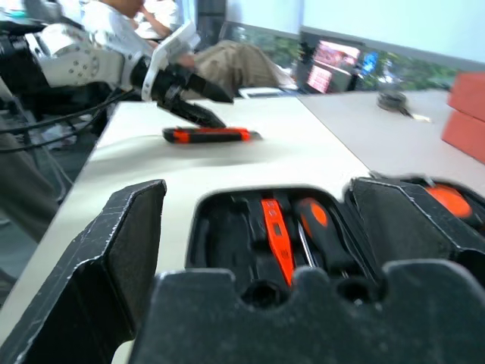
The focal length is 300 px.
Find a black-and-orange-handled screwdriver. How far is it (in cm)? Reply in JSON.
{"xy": [315, 219], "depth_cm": 27.8}
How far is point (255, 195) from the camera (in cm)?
30.9
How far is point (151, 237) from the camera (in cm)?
8.3
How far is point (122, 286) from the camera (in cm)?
6.1
